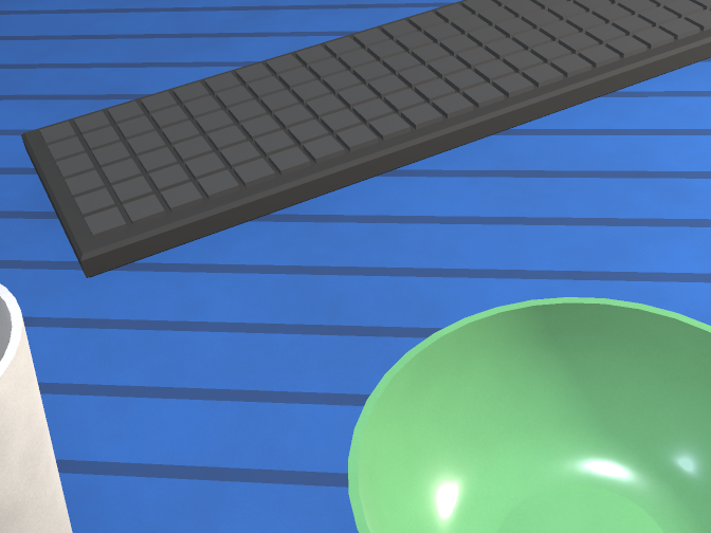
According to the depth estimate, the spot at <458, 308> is 433 millimetres from the camera.
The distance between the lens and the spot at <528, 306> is 352 millimetres.
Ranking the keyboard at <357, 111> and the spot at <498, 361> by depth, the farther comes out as the keyboard at <357, 111>.
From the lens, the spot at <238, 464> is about 377 millimetres away.
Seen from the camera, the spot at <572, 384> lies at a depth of 360 millimetres.
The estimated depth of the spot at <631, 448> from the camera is 353 millimetres.
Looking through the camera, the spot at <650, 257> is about 448 millimetres away.
